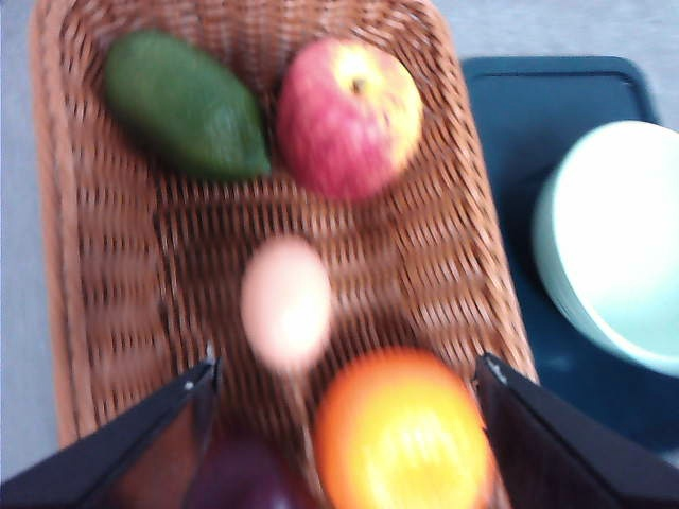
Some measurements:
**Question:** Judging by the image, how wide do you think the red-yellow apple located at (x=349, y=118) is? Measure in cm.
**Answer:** Approximately 7.0 cm.

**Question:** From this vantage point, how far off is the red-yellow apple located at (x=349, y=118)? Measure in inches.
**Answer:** It's about 8.3 in away.

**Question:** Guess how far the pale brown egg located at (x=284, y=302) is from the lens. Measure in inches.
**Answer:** 8.5 in, roughly.

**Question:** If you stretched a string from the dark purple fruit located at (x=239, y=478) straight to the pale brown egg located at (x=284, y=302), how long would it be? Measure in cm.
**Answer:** About 7.2 cm, straight-line.

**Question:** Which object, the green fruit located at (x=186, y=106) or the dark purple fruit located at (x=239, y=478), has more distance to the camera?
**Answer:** That would be the green fruit.

